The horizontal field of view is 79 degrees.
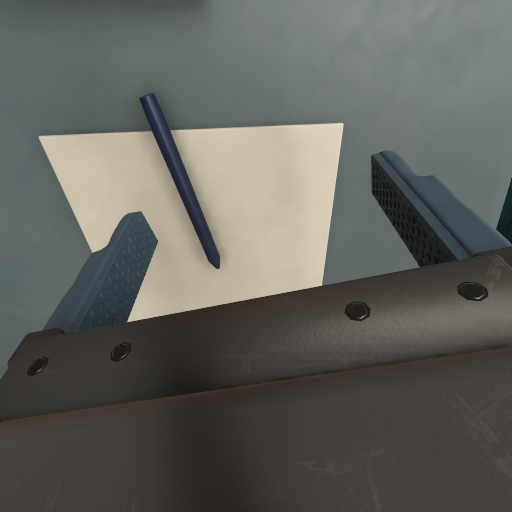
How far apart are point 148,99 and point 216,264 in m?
0.14

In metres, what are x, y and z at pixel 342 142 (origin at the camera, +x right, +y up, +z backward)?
(0.065, 0.085, -0.229)

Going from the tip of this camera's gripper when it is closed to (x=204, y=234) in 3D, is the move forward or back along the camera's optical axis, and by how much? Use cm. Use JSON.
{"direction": "forward", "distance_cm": 11.1}

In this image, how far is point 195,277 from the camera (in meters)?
0.31

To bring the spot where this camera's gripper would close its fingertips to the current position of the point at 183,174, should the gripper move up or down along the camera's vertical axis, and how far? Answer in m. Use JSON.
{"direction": "up", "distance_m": 0.034}

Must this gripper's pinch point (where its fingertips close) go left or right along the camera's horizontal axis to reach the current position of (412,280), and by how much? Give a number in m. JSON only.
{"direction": "right", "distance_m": 0.032}

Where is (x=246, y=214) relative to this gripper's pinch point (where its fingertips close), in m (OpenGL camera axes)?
(-0.008, 0.009, -0.113)

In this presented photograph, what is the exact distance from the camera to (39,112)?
213 mm

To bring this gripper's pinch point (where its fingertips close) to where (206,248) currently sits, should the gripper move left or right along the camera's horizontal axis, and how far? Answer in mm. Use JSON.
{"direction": "left", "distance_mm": 43}

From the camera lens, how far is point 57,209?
0.26m

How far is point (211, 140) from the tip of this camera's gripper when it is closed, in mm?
99

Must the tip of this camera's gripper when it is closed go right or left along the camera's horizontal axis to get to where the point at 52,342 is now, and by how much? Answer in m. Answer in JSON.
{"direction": "left", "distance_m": 0.049}

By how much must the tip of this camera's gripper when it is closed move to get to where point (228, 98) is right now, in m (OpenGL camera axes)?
(-0.018, 0.081, -0.059)

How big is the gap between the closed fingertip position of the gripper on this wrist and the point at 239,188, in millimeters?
102

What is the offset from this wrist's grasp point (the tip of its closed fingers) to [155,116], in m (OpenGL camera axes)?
(-0.066, 0.065, -0.052)

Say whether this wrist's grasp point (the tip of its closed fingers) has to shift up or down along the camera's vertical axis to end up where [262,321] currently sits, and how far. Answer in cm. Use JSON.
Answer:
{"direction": "down", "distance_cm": 4.0}

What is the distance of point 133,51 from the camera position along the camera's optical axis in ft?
0.63

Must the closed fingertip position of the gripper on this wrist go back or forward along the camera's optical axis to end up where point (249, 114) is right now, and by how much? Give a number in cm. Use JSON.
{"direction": "forward", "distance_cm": 6.6}
